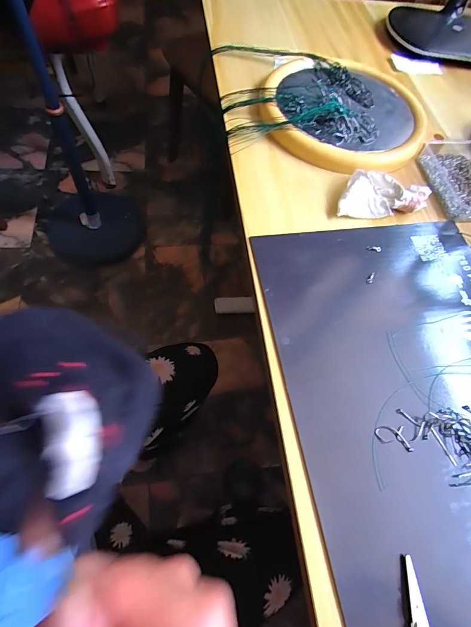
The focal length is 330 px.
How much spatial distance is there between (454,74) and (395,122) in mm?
196

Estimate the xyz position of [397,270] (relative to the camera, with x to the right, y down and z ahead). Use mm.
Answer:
(139, -37, 286)

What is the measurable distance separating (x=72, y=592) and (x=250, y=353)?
1024mm

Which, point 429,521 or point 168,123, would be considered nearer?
point 429,521

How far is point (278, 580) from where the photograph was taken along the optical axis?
43.8cm

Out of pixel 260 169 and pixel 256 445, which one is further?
pixel 256 445

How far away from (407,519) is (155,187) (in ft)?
4.860

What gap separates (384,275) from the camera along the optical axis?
0.281m

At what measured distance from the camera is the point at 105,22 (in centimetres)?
76.7

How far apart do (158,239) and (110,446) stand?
1.243 metres

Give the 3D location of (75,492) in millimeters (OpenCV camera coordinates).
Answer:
(-52, 58, 109)

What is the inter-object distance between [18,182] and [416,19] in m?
1.407

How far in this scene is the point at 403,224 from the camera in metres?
0.312

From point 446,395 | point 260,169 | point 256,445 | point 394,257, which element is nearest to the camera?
point 446,395

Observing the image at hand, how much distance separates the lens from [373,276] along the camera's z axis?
0.910 ft

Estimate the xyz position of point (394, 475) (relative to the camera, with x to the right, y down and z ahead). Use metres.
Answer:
(0.101, 0.102, 0.212)

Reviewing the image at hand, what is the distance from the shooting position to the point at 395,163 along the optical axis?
344 millimetres

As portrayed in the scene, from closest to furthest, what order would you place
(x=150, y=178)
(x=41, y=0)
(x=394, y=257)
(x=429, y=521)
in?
(x=429, y=521), (x=394, y=257), (x=41, y=0), (x=150, y=178)

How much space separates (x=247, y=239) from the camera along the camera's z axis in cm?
28.7

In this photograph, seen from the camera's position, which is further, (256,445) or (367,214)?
(256,445)

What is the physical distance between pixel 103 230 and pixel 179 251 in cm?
29.5

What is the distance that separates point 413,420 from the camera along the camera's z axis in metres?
0.227

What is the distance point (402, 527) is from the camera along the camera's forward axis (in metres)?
0.198
